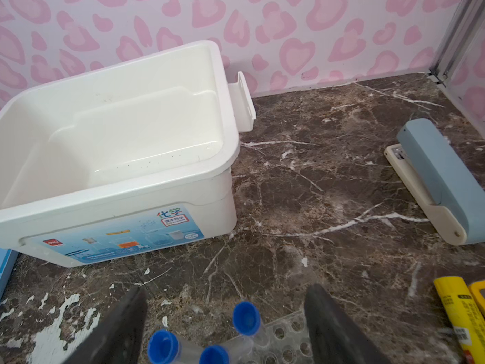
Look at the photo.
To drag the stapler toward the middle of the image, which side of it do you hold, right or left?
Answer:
left
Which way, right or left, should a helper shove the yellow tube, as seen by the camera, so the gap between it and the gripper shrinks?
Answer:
left
